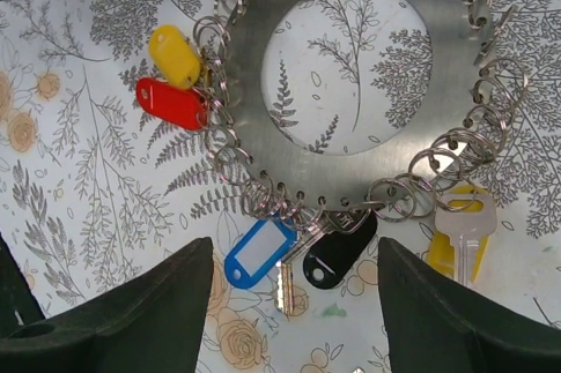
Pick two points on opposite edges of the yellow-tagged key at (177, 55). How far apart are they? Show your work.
Physical size ~ 2.3 cm
Endpoints: (158, 68), (190, 47)
Size in pixels = sqrt((190 - 158)**2 + (68 - 47)**2) = 38 px
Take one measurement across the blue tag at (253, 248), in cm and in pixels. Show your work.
Physical size ~ 2.2 cm
Endpoints: (243, 237), (272, 267)
Size in pixels = sqrt((272 - 243)**2 + (267 - 237)**2) = 42 px
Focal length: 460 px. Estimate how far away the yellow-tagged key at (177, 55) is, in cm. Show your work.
Depth = focal length * physical size / size in pixels = 460 * 2.3 / 38 = 27.8 cm
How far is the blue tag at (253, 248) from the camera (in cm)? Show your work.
Depth = focal length * physical size / size in pixels = 460 * 2.2 / 42 = 24.1 cm
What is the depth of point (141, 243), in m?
0.271
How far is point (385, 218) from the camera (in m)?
0.213
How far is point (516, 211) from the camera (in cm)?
19.3
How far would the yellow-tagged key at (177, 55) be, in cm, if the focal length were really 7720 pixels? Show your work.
Depth = focal length * physical size / size in pixels = 7720 * 2.3 / 38 = 467.3 cm
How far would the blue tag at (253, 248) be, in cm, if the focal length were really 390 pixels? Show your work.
Depth = focal length * physical size / size in pixels = 390 * 2.2 / 42 = 20.4 cm
